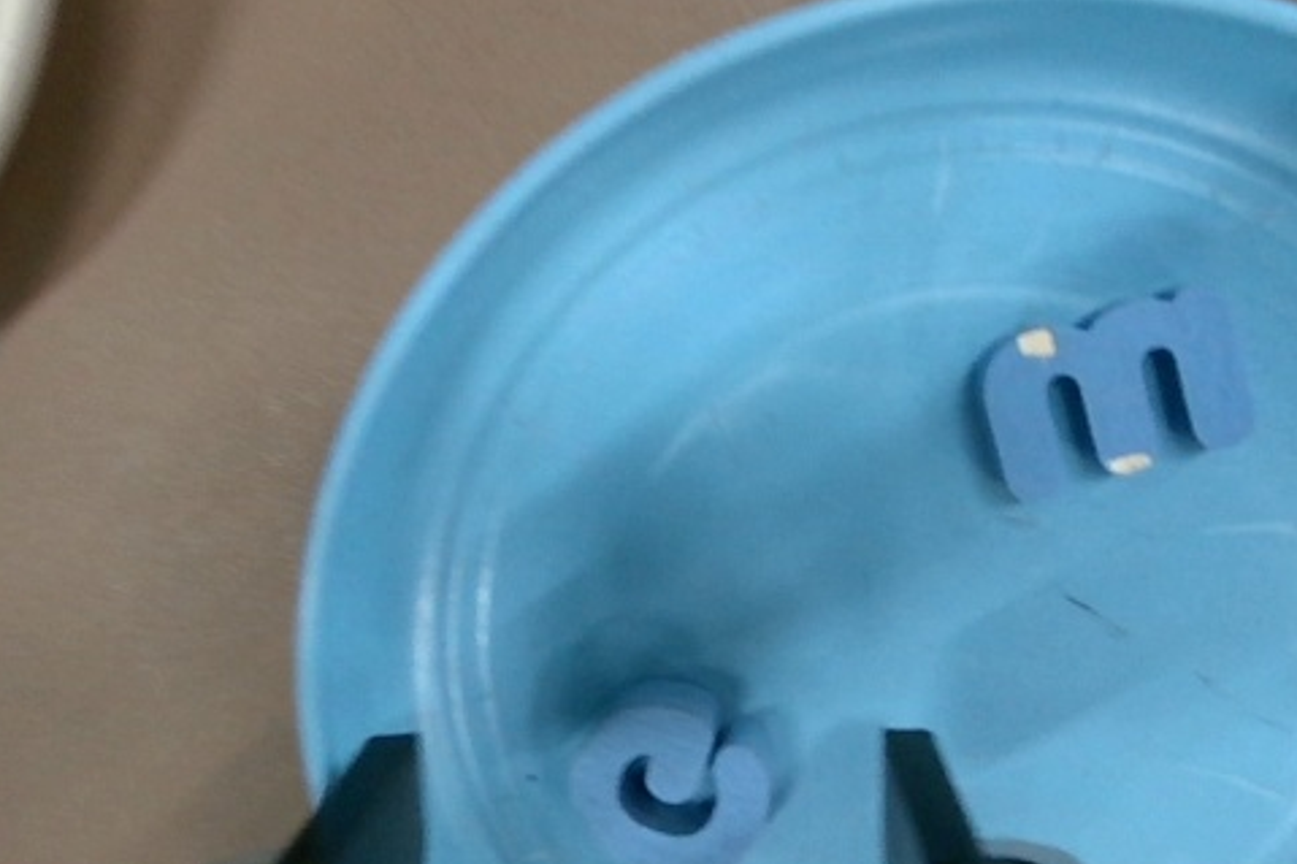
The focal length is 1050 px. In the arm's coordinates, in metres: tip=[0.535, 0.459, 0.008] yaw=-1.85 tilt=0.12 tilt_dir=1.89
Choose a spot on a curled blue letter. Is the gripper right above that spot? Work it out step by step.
Curled blue letter: at (672, 773)
Spot straight below the gripper: (650, 766)
Gap right in the image ≈ 0.003 m
Gap up in the image ≈ -0.001 m
Image right, in the arm's axes = (cos(yaw), sin(yaw)) = (cos(-1.85), sin(-1.85)) = (-0.276, -0.961)
Image up, in the arm's axes = (-sin(yaw), cos(yaw)) = (0.961, -0.276)
Move = gap right × image right + gap up × image up = 0.003 × (-0.276, -0.961) + (-0.001) × (0.961, -0.276) = (-0.002, -0.003) m
Goal = tip + move = (0.535, 0.459) + (-0.002, -0.003) = (0.533, 0.456) m
Length of the move = √((-0.002)² + (-0.003)²) = 0.004 m
Lined up (within 0.02 m)? 0.004 < 0.02, so yes
